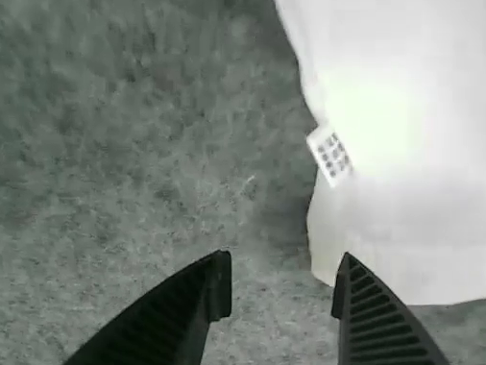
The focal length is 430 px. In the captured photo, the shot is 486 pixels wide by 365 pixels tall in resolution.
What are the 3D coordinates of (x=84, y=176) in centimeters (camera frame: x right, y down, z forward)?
(-4.8, -0.2, 13.5)

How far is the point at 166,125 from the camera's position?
127 millimetres

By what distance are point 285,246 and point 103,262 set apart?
0.205 feet

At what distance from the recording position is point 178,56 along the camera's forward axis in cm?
11.9

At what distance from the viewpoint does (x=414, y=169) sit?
0.420 feet

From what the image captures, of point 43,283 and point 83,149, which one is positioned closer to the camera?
point 83,149

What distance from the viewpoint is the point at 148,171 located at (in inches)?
5.26

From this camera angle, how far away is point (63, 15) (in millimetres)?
116

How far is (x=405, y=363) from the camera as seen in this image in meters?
0.084

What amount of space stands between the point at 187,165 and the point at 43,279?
0.226 feet

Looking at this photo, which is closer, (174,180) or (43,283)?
(174,180)

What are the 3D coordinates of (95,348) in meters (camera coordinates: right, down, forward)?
(-0.030, 0.034, 0.089)

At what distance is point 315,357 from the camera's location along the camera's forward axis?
0.163 metres

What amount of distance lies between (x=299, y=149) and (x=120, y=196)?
5.8 centimetres

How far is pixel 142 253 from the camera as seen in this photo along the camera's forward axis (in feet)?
0.482

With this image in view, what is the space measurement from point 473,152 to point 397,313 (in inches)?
2.23

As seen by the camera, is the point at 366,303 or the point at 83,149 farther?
the point at 83,149
